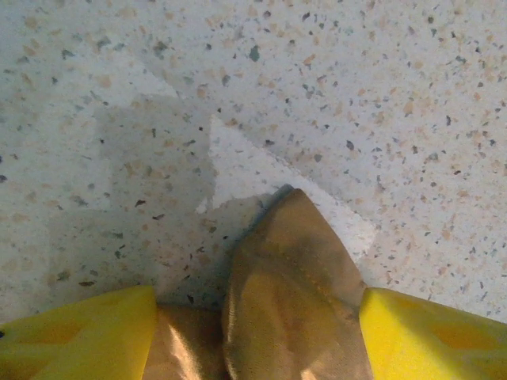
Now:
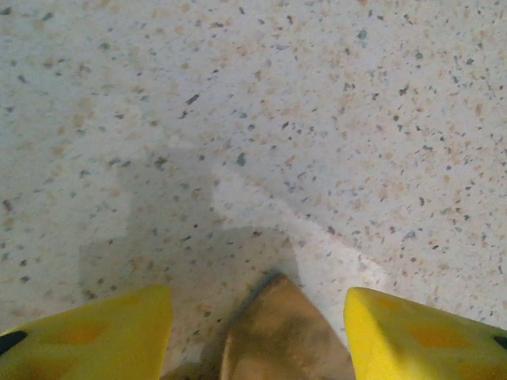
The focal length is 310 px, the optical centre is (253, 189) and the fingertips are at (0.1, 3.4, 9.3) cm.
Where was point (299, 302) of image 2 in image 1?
[313, 220]
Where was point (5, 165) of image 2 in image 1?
out of view
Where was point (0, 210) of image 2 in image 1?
out of view
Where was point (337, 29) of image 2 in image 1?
out of view
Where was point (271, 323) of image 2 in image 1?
[283, 240]
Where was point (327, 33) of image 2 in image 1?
out of view
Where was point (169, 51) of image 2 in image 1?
out of view
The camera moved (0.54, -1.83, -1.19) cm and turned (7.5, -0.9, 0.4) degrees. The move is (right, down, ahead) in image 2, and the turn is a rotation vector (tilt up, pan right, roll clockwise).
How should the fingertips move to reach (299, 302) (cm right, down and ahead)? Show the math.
In image 1: (313, 220)
Lens distortion: small
Without the rotation = (313, 220) rotated by (-7.5, 0.9, -0.4) degrees = (320, 261)
Parallax in y = 261 − 302 = -41 px
Pixels from centre = 261 − 189 = 72 px
Depth = (focal length × move down − pixels from centre × move ahead) ÷ parallax = (310 × (-1.83) − 72 × (-1.19)) ÷ (-41) = (-567.3 − (-85.68)) ÷ (-41) = -481.62 ÷ (-41) = 11.7 cm
Right of the camera = (x − centre x) × depth ÷ focal length = (299 − 253) × 11.7 ÷ 310 = 1.7 cm
Down from the camera = (y − centre y) × depth ÷ focal length = (302 − 189) × 11.7 ÷ 310 = 4.3 cm
Offset = (right, down, depth) − fingertips = (1.7, 4.3, 11.7) − (0.1, 3.4, 9.3) = (1.6, 0.9, 2.4) cm
Between the fingers? no
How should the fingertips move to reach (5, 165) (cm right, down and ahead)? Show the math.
In image 1: out of view, so can't triangulate
Depth ≈ 9.1 cm
Right of the camera = (x − centre x) × depth ÷ focal length = (5 − 253) × 9.1 ÷ 310 = -7.3 cm
Down from the camera = (y − centre y) × depth ÷ focal length = (165 − 189) × 9.1 ÷ 310 = -0.7 cm
Offset = (right, down, depth) − fingertips = (-7.3, -0.7, 9.1) − (0.1, 3.4, 9.3) = (-7.4, -4.1, -0.2) cm
Between the fingers? no
